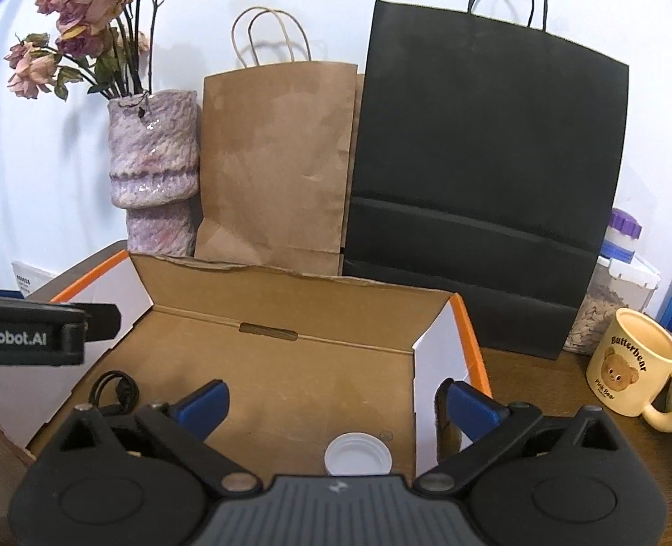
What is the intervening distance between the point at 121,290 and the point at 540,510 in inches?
13.67

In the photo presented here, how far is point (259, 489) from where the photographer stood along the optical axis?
5.1 centimetres

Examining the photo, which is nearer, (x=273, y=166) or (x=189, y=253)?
(x=273, y=166)

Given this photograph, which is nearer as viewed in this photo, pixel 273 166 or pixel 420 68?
pixel 420 68

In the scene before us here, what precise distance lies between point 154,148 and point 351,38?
0.264 m

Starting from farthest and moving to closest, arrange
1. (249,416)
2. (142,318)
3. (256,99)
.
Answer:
(256,99) > (142,318) > (249,416)

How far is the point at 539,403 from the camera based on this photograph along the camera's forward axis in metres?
0.242

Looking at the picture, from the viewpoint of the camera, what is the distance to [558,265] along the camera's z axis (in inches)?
10.50

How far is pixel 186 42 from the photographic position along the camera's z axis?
0.370 meters

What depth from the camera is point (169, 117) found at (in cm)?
33.4

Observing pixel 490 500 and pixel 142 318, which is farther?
pixel 142 318

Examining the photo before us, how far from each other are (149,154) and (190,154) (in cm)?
5.9

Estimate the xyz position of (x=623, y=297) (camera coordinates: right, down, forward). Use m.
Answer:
(0.306, 0.017, 0.261)

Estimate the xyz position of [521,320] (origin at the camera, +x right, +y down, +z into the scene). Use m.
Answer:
(0.184, 0.044, 0.296)

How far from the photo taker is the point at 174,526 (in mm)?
37

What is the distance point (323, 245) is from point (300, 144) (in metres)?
0.113

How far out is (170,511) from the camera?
0.040m

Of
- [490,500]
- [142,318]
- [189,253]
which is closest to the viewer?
[490,500]

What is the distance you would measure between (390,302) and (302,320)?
81 mm

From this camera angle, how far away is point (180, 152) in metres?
0.365

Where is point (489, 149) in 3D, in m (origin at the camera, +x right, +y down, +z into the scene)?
(0.129, -0.108, 0.253)

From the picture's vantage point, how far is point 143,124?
31.8 cm

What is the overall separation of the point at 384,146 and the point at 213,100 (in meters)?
0.236
